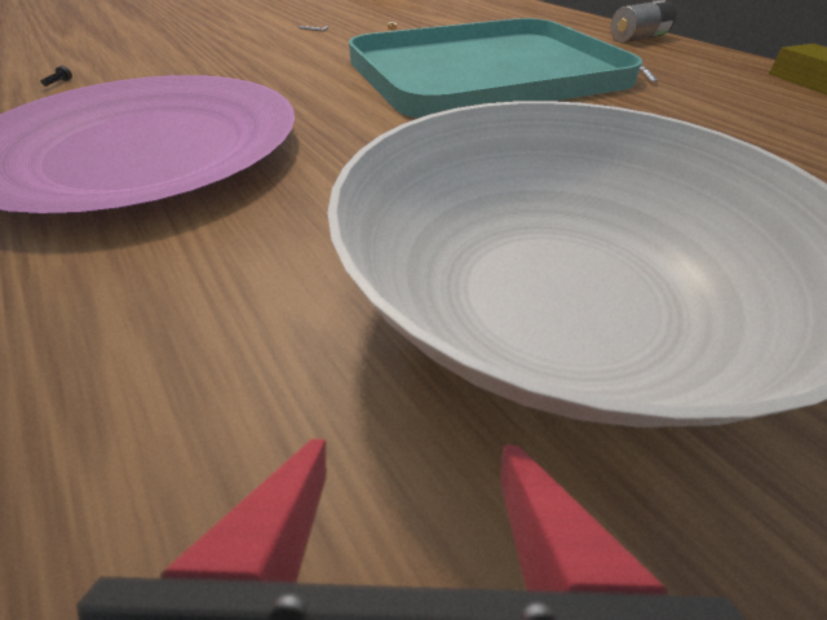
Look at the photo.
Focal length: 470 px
* **in-plane offset from the gripper's centerline to the plate located at (x=135, y=141):** 7.4 in to the left, 4.1 in up
* **in-plane offset from the gripper's centerline to the bowl located at (x=595, y=260):** 3.3 in to the right, 1.5 in up
* **in-plane offset from the gripper's centerline to the drill bit:** 8.0 in to the right, 6.8 in up
* **in-plane offset from the gripper's centerline to the tray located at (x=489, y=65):** 2.6 in to the right, 7.4 in up
* **in-plane offset from the gripper's centerline to the surface at (x=589, y=168):** 3.5 in to the right, 3.2 in up
* **in-plane offset from the gripper's centerline to the surface at (x=138, y=186):** 6.3 in to the left, 2.9 in up
* **lateral correction for the surface at (x=273, y=314):** 2.4 in to the left
* **the tray depth along approach from fingertips:** 14.4 in
